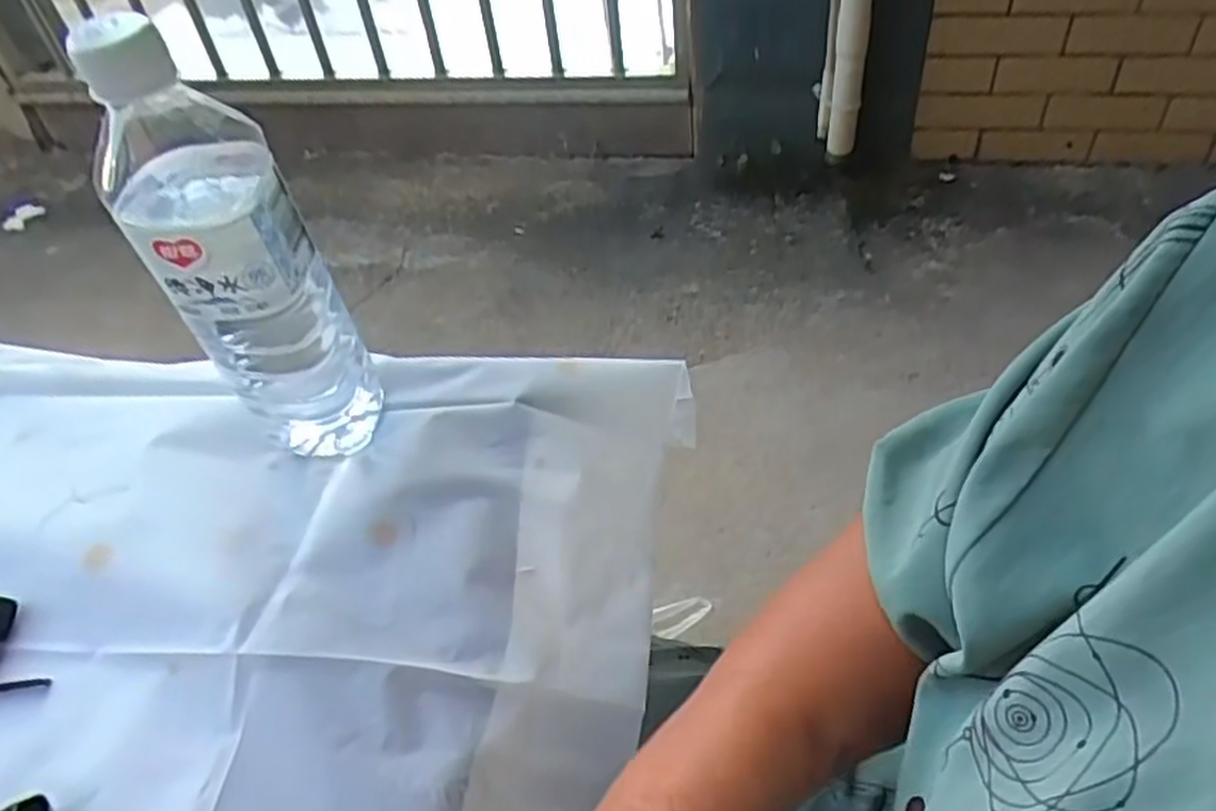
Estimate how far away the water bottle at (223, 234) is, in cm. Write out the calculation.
Edge pixels: (83, 21), (369, 444)
True size ~ 23.8 cm
Size in pixels = sqrt((369 - 83)**2 + (444 - 21)**2) = 511 px
Focal length ~ 840 px
Distance from the camera = focal length * true size / size in pixels = 840 * 23.8 / 511 = 39.1 cm
